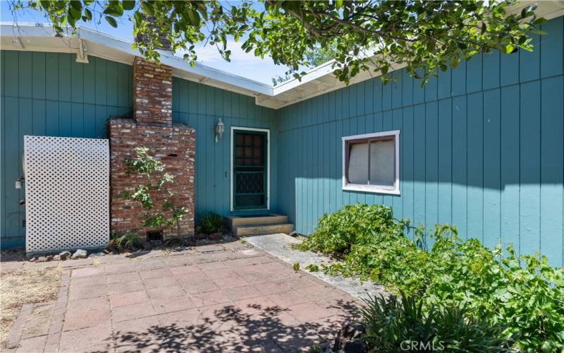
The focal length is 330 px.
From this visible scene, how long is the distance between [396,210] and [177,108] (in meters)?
4.81

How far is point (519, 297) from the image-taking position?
8.51ft

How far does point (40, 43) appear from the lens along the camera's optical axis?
564 cm

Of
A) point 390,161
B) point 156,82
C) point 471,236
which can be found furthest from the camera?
point 156,82

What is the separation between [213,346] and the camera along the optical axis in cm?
271

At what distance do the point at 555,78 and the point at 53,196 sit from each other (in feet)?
22.8

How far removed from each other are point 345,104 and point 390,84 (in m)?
1.09

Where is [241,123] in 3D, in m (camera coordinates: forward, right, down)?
(7.73, -0.94, -1.24)

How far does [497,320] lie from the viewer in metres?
2.57

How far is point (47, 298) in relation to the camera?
12.0 feet

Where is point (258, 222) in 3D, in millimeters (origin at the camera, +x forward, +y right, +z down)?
(7438, -528, 1016)

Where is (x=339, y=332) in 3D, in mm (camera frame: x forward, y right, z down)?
(2684, 463, 1254)

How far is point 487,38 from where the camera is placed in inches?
87.4

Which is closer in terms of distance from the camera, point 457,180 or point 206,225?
point 457,180

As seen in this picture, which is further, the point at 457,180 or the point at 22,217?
the point at 22,217

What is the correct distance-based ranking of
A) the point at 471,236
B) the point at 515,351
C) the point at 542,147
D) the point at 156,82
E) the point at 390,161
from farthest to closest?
the point at 156,82, the point at 390,161, the point at 471,236, the point at 542,147, the point at 515,351

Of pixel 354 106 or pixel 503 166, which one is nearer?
pixel 503 166

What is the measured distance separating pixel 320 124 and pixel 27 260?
5.49 meters

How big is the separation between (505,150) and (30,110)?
7.26 meters

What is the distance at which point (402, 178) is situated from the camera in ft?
16.5

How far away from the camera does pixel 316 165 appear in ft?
22.5

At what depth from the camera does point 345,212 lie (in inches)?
217

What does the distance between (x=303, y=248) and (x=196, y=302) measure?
268 cm
